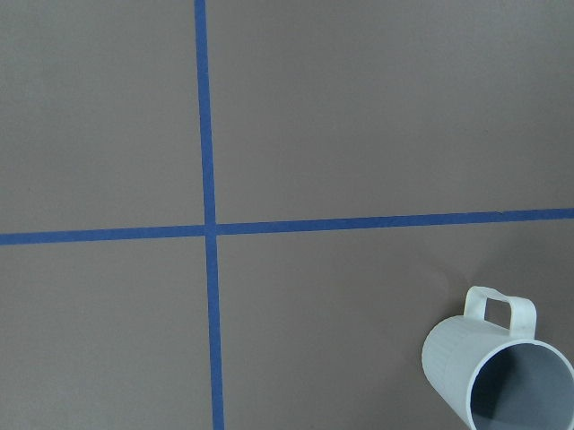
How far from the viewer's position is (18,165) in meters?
0.368

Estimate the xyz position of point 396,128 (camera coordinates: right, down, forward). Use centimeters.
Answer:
(10.0, -8.2, 38.3)

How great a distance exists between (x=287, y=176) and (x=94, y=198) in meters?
0.173

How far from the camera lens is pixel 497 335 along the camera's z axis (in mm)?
307

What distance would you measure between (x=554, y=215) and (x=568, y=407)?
171 millimetres

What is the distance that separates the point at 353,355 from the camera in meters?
0.378

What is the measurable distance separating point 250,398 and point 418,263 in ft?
0.637

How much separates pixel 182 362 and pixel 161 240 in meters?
0.110

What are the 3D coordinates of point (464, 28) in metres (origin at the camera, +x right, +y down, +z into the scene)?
(0.164, -0.176, 0.387)

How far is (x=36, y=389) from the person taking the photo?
1.201 ft

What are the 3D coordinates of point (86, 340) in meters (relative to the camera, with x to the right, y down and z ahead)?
(-0.178, 0.109, 0.369)

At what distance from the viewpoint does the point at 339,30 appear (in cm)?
38.3

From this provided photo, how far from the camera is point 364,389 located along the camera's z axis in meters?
0.378

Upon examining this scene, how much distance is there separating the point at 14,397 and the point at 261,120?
32.9 centimetres

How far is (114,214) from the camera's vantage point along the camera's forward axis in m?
0.371

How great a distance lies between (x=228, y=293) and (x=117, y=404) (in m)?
0.138

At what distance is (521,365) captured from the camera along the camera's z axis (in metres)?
0.340

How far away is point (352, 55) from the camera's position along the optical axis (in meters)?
0.383
